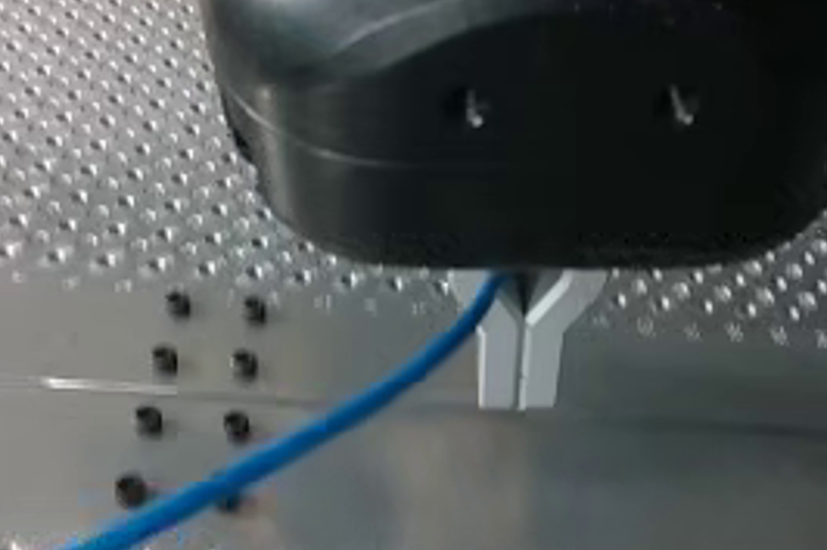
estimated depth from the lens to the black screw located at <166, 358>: 35 centimetres.
